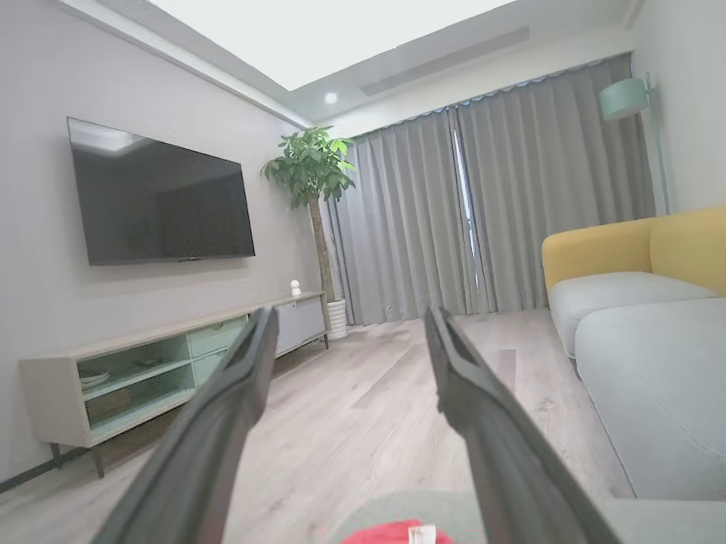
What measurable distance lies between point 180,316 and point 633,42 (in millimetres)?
4050

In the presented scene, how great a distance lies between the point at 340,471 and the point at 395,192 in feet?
10.32

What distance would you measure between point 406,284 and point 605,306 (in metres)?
2.50

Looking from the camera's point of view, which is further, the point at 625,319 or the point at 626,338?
the point at 625,319

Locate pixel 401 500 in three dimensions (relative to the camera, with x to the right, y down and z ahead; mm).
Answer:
(50, 298, 465)

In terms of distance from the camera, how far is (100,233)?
5.758ft

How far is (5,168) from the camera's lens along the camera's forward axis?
1.51 metres

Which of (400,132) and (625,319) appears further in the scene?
(400,132)

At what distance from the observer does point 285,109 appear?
11.834ft

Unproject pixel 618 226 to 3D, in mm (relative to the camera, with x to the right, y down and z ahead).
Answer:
(1702, -305, 2510)

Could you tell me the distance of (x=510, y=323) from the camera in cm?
299.8

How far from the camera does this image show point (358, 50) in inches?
117.08

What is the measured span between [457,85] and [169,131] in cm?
261.5

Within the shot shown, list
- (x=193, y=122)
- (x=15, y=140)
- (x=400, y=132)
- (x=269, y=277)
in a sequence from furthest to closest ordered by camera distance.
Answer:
(x=400, y=132), (x=269, y=277), (x=193, y=122), (x=15, y=140)

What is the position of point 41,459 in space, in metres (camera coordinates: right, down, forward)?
(-1.406, 0.821, 1.468)

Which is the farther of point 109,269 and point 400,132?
point 400,132

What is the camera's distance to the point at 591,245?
2535 millimetres

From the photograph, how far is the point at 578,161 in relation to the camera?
3.31 m

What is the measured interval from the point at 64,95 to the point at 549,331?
317.8 cm

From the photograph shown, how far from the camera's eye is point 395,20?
2703mm

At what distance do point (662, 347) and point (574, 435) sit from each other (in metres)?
0.49

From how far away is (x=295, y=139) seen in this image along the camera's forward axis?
3329mm

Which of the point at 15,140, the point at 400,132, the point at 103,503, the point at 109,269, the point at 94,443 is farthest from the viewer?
the point at 400,132
